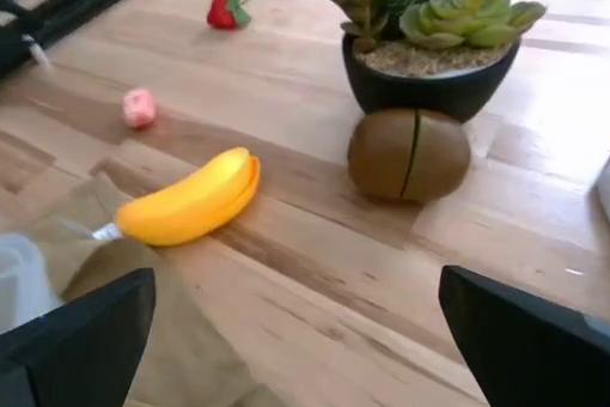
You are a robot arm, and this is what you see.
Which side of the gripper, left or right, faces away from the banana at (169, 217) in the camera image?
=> Right
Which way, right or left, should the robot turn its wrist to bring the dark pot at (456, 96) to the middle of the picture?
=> Right
